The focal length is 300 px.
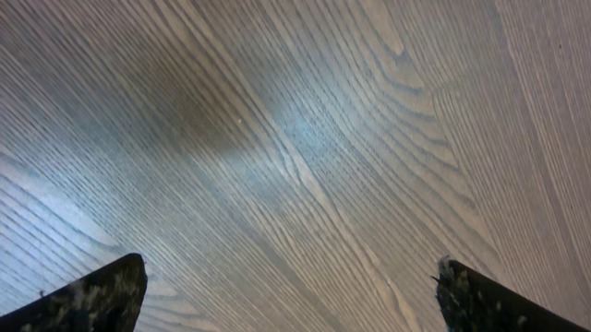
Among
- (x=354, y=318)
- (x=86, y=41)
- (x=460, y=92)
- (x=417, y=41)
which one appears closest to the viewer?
(x=86, y=41)

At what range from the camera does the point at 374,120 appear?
0.855 ft

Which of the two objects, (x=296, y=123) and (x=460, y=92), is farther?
(x=460, y=92)

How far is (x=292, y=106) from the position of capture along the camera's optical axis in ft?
0.790

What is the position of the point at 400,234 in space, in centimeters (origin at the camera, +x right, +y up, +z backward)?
(10.6, -6.9, -30.5)

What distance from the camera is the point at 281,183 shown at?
25.8 centimetres

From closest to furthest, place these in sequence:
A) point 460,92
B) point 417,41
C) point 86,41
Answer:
point 86,41
point 417,41
point 460,92

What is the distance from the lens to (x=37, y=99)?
0.200 meters

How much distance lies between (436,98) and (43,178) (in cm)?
32.1

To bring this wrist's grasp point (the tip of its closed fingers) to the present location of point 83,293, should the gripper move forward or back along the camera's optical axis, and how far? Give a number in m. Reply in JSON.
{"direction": "back", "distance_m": 0.027}

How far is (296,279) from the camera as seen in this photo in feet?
0.959

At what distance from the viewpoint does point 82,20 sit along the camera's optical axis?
19.3 cm

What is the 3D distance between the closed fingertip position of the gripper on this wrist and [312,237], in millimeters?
190

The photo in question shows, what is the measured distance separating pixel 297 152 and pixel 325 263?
0.118 meters

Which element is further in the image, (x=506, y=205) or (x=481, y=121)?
(x=506, y=205)

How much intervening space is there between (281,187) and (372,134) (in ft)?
0.305

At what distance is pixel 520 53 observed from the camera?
10.82 inches

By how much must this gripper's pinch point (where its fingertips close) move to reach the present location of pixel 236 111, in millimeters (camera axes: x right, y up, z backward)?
(-45, 77, -137)

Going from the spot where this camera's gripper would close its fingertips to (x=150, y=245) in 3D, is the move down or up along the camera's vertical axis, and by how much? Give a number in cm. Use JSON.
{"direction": "down", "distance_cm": 3.2}

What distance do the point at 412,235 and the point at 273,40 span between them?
231 mm

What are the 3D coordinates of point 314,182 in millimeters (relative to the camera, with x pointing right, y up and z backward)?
(16, -14, -265)

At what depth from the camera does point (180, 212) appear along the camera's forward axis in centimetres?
24.6

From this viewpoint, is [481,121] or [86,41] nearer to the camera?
[86,41]

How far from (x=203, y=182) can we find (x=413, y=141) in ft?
0.620

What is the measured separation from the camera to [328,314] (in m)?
0.314

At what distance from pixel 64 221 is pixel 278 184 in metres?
0.167

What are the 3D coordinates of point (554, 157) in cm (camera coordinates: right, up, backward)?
(28.1, 1.0, -32.3)
